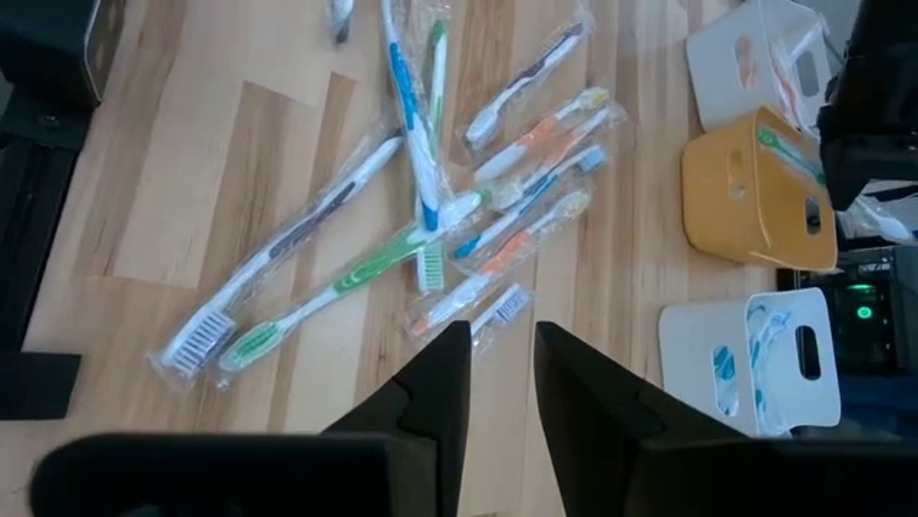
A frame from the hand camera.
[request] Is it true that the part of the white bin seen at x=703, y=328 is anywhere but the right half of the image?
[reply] no
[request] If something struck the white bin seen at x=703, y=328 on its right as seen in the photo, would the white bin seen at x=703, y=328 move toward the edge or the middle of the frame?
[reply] the middle
